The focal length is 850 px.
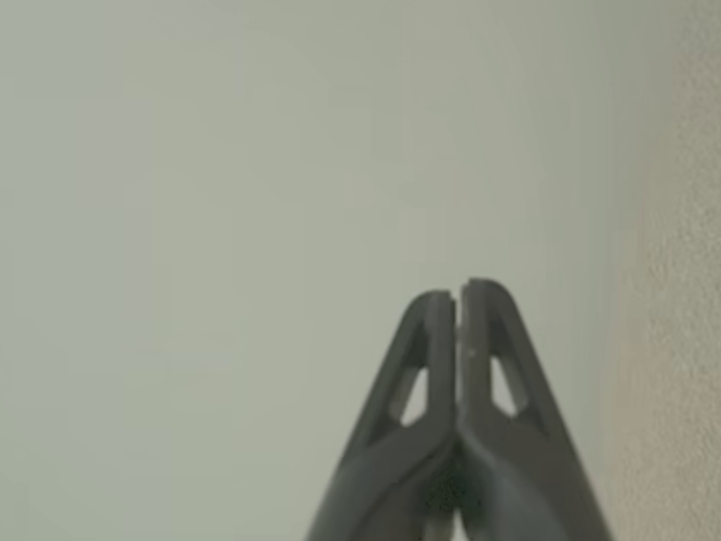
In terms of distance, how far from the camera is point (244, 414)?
35.56 inches

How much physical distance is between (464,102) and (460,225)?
0.119m

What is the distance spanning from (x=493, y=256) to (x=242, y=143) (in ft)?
0.830

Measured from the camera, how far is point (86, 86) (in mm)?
750

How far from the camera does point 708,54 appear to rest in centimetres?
29.9

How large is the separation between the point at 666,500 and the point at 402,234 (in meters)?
0.464

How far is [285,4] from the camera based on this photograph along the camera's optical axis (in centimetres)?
70.4

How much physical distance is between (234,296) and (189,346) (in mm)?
75

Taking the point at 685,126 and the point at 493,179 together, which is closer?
the point at 685,126

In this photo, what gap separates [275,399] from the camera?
0.892 m

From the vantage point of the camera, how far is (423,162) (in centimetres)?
75.9

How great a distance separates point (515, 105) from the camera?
72.7 centimetres

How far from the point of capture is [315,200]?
2.570 ft

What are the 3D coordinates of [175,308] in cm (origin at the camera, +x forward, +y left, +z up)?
(84.6, 17.7, -3.6)

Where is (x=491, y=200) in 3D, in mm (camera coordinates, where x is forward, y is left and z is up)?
(770, -120, 65)

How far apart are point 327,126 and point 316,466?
38.2 centimetres

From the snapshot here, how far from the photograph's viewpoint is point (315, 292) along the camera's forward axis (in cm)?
82.9

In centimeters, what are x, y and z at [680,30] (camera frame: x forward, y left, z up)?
(33.8, -13.3, 10.0)

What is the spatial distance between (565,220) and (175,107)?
1.195ft
